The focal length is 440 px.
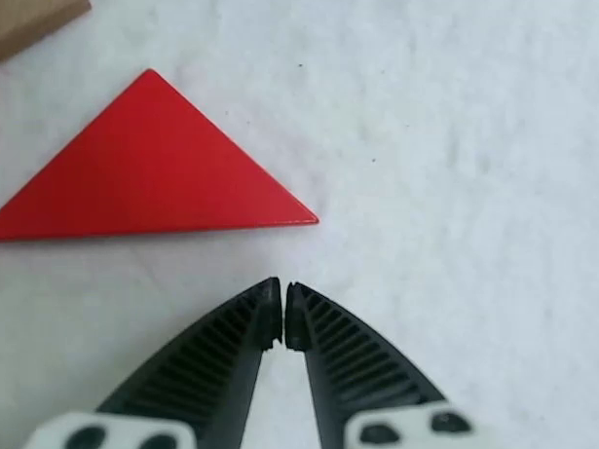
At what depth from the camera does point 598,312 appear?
157 mm

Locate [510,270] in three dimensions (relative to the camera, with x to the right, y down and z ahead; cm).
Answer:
(7.2, 1.6, 15.2)

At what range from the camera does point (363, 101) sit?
14.8 centimetres

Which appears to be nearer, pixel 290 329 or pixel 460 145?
pixel 290 329

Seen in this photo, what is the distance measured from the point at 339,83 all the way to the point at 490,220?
0.069 meters

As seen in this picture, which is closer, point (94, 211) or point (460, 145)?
point (94, 211)

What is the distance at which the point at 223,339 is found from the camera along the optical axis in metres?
0.103

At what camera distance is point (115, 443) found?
0.071 m

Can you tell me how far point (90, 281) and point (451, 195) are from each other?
11.8 centimetres

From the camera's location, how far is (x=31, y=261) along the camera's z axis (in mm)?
127

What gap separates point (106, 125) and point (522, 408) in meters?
0.160

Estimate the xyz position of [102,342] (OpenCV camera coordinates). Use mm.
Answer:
(-57, 34, 129)

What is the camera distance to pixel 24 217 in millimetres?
122

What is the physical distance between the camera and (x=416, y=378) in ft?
0.293

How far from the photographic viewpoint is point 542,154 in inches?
6.21

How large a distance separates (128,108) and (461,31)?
115 millimetres

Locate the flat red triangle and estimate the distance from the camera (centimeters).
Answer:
[151, 169], 12.9 centimeters
